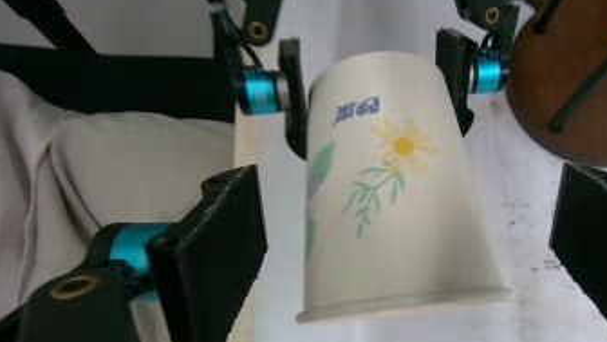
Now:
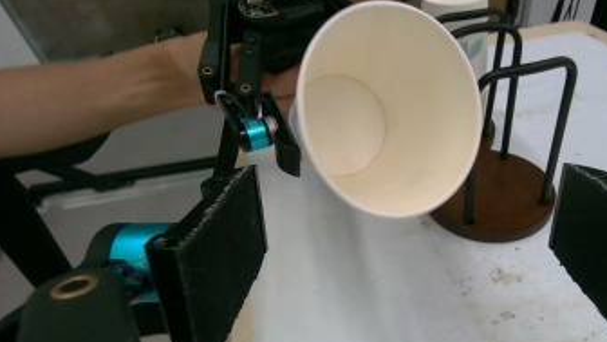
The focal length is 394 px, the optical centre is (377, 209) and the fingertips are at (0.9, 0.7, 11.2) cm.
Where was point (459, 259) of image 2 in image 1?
[522, 173]
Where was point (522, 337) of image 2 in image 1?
[558, 295]
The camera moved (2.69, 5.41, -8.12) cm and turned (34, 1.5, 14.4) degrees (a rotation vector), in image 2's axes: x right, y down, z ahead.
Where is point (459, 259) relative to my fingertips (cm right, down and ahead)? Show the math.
Match in image 1: (522, 173)
Lens distortion: small
Corrected for the turn = (522, 173) rotated by (-34, -1.5, -14.4) degrees = (542, 381)
Shift in y = 381 - 259 = 122 px
Pixels from centre = 381 - 209 = 172 px
Depth = (focal length * move down - pixels from centre * move ahead) / shift = (394 * 5.41 - 172 * (-8.12)) / 122 = (2131.54 - (-1396.64)) / 122 = 3528.18 / 122 = 28.9 cm
Right of the camera = (x - centre x) * depth / focal length = (459 - 377) * 28.9 / 394 = 6.0 cm
Down from the camera = (y - centre y) * depth / focal length = (259 - 209) * 28.9 / 394 = 3.7 cm
From the fingertips = (right, down, depth) - fingertips = (6.0, 3.7, 28.9) - (0.9, 0.7, 11.2) = (5.1, 3.0, 17.7) cm
Between the fingers? no
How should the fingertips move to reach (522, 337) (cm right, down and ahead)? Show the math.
Match in image 1: (558, 295)
Lens distortion: small
Corrected for the turn = (558, 295) rotated by (-34, -1.5, -14.4) degrees = (662, 536)
Shift in y = 536 - 337 = 199 px
Pixels from centre = 536 - 209 = 327 px
Depth = (focal length * move down - pixels from centre * move ahead) / shift = (394 * 5.41 - 327 * (-8.12)) / 199 = (2131.54 - (-2655.24)) / 199 = 4786.78 / 199 = 24.1 cm
Right of the camera = (x - centre x) * depth / focal length = (522 - 377) * 24.1 / 394 = 8.9 cm
Down from the camera = (y - centre y) * depth / focal length = (337 - 209) * 24.1 / 394 = 7.8 cm
From the fingertips = (right, down, depth) - fingertips = (8.9, 7.8, 24.1) - (0.9, 0.7, 11.2) = (8.0, 7.1, 12.9) cm
Between the fingers? no
